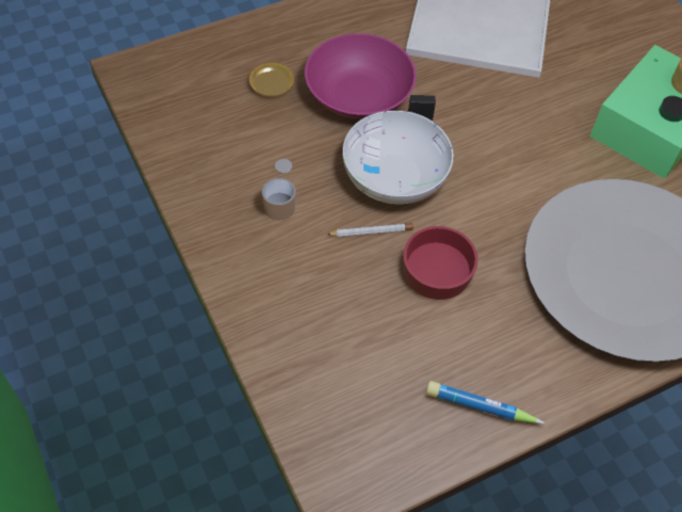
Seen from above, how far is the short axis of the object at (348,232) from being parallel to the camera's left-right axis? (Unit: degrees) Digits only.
80
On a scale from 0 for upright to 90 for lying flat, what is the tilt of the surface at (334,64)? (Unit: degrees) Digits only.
46
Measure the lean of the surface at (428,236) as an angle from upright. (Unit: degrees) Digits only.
7
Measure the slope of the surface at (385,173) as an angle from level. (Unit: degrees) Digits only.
0
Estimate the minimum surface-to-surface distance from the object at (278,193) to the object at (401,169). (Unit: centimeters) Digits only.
6
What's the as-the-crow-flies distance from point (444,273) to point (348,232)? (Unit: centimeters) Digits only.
12
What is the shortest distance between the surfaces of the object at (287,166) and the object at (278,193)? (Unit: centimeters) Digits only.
3
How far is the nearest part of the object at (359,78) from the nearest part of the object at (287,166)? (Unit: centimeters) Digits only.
8
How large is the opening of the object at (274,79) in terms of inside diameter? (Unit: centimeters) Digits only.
6
